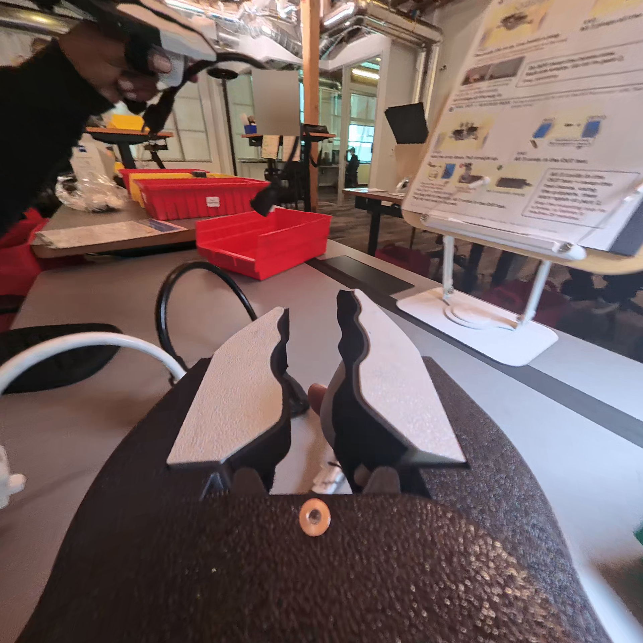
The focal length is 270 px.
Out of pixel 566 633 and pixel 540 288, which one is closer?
pixel 566 633

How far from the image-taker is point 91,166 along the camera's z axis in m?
1.104

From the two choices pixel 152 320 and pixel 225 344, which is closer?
pixel 225 344

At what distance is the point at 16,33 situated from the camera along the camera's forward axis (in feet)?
12.899

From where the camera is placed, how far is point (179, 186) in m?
0.831

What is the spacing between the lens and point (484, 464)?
6.2 cm

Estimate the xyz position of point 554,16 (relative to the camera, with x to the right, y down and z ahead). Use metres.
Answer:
(0.294, -0.385, 0.340)

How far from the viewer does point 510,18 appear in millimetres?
379

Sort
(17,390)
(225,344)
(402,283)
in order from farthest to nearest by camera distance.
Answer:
(402,283) → (17,390) → (225,344)

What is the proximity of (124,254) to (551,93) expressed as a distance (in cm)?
92.4

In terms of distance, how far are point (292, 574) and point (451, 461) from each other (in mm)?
41

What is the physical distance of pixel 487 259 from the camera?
315.8 cm

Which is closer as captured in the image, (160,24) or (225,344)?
(225,344)

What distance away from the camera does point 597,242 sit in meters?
0.294

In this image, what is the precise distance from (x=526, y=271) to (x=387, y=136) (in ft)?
11.848

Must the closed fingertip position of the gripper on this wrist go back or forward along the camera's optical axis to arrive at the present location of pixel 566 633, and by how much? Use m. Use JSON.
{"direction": "back", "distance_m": 0.107}

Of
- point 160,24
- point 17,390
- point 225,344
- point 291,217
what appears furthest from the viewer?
point 291,217

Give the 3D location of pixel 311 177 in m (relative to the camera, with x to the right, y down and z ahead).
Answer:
(-0.155, -2.265, 4.237)

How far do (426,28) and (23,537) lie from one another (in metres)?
5.872

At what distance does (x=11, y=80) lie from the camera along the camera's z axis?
29.2 cm

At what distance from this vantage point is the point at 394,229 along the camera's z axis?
4.243 m

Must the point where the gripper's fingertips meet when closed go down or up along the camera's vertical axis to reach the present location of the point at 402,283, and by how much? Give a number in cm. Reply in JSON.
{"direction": "up", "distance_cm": 8.2}

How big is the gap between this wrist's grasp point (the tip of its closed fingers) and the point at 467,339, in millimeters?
364

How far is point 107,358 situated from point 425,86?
587.3cm

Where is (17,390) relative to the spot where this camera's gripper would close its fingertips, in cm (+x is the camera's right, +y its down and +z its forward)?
(-34.9, 8.5, 16.6)

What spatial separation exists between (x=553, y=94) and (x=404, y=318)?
0.343 m

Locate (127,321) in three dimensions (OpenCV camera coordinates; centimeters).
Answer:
(-32.3, 0.0, 44.9)
